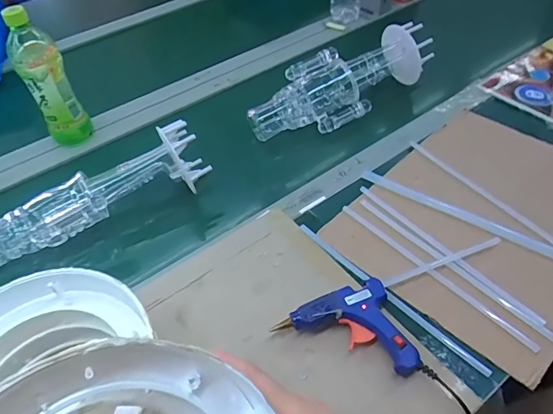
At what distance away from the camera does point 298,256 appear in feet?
1.818

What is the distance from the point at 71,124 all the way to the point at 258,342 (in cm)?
48.6

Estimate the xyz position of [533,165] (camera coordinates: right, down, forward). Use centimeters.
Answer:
(40.5, -6.6, 69.6)

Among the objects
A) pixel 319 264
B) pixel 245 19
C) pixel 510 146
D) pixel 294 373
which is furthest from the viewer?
pixel 245 19

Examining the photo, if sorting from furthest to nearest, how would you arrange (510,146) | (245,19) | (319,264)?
(245,19), (510,146), (319,264)

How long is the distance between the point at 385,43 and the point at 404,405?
2.010 ft

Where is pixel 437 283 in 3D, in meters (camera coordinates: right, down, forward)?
(0.188, 0.089, 0.516)

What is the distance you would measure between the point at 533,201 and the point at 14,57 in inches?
33.04

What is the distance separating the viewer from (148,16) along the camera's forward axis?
1192 millimetres

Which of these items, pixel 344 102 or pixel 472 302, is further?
pixel 344 102

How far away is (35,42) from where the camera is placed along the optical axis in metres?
0.628

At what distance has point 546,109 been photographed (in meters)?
0.726

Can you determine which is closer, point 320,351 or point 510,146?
point 320,351

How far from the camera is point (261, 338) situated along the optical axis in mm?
479

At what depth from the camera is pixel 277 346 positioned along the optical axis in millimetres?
478

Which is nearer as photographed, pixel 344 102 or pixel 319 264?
pixel 319 264

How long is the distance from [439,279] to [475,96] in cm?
41.1

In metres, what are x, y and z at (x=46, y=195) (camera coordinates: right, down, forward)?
(-0.298, -0.015, 0.572)

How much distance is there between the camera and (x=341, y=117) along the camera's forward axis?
73.4cm

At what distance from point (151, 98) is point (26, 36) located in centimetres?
24.3

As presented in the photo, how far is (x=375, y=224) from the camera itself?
1.876ft

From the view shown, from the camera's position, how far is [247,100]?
0.747 metres

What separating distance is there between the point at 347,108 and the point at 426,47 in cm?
17.5
